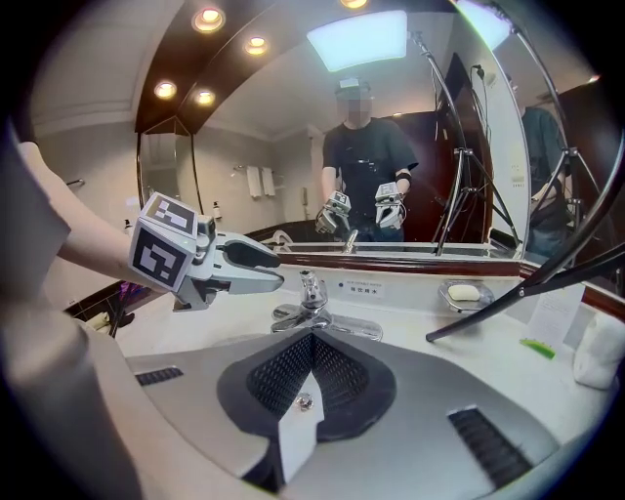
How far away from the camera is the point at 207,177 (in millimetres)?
1172

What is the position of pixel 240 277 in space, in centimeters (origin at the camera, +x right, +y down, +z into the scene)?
(-9.1, 3.3, 17.2)

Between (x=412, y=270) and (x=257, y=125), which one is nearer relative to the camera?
(x=412, y=270)

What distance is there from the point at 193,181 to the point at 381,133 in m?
1.542

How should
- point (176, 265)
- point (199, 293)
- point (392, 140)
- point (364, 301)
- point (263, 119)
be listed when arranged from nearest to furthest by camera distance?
point (176, 265), point (199, 293), point (364, 301), point (392, 140), point (263, 119)

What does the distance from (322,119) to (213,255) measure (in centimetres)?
219.7

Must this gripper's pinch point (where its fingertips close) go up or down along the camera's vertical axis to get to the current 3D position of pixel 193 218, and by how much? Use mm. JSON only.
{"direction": "up", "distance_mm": 93}

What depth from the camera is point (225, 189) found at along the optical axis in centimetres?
133.8

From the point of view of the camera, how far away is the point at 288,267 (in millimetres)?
435

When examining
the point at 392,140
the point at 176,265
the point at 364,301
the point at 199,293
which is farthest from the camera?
the point at 392,140

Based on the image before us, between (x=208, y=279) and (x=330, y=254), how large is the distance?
0.274 metres

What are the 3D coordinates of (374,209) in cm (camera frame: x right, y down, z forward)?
(35.1, -24.3, 79.6)

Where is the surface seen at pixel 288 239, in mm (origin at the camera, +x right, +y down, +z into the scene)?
(-314, -149, 1837)

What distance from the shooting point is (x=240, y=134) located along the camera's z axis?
1.379m

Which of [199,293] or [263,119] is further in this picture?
[263,119]

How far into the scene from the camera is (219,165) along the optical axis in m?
1.250

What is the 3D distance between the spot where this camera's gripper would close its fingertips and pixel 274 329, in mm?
119

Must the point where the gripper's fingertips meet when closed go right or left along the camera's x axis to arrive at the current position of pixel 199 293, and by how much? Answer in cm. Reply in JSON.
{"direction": "left", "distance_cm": 12.9}

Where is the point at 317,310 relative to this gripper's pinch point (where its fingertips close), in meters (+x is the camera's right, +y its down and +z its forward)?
(0.015, 0.058, 0.163)

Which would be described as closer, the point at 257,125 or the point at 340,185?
the point at 340,185

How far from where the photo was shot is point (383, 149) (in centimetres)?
66.5

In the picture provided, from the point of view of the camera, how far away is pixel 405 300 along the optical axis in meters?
0.294

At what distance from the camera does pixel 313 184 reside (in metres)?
1.810

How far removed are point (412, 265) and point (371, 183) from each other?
0.648m

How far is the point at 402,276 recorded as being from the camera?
11.11 inches

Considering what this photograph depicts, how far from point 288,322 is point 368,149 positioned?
89.2cm

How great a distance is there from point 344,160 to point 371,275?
2.439ft
